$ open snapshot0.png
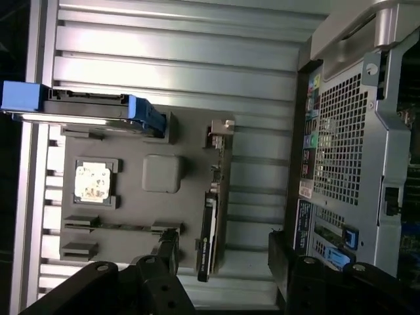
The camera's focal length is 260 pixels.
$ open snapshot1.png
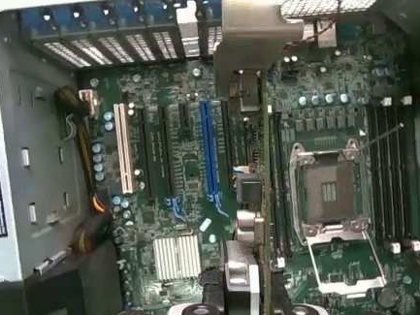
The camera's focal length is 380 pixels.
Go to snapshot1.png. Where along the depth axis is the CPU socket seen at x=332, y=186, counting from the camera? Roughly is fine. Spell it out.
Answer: Thirty-eight centimetres
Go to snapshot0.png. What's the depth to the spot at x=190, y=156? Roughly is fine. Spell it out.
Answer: Thirty-four centimetres
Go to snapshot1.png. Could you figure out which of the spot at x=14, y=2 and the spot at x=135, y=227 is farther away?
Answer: The spot at x=135, y=227
